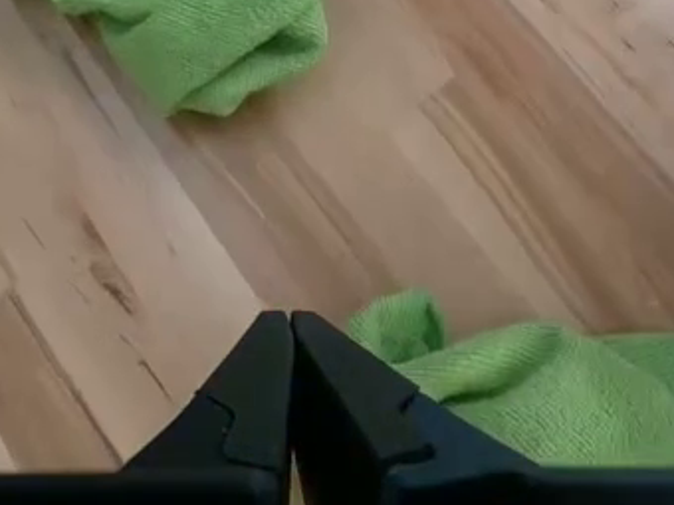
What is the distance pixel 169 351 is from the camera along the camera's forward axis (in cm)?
27.7

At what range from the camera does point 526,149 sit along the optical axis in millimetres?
284

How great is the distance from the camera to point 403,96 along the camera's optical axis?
0.290m

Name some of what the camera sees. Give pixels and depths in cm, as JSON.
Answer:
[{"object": "small bunched green microfiber towel", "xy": [563, 391], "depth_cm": 22.6}]

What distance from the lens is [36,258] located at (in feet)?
0.937

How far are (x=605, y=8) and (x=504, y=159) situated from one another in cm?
8.0

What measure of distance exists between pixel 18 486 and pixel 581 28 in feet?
1.002

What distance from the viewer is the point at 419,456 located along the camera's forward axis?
0.063 meters

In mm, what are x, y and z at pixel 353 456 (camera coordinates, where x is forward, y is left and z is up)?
(70, -1, -22)

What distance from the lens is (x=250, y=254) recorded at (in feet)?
0.924

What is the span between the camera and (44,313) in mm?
281

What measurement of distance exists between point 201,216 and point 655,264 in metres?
0.186

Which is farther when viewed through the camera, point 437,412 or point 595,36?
point 595,36

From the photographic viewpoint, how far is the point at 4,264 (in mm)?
286

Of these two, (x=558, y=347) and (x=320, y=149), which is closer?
(x=558, y=347)

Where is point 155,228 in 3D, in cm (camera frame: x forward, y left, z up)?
(28.6, 8.3, 1.1)

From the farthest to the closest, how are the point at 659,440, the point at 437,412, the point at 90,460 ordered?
the point at 90,460 → the point at 659,440 → the point at 437,412

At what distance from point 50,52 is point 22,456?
0.195 m
